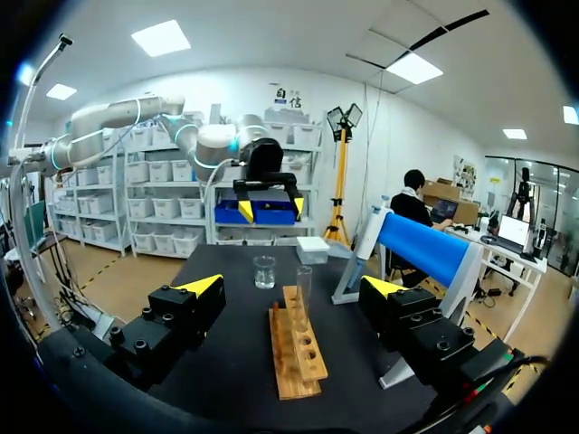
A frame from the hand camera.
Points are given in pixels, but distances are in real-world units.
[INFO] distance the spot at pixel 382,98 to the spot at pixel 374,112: 0.35 m
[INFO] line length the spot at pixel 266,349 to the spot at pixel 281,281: 0.27 m
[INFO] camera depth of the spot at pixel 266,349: 0.31 m
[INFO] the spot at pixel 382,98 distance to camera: 2.44 m
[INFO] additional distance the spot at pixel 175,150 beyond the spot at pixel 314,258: 1.37 m
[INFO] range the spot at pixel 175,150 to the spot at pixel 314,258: 2.33 m
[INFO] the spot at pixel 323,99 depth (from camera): 2.33 m
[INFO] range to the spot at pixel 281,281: 0.57 m
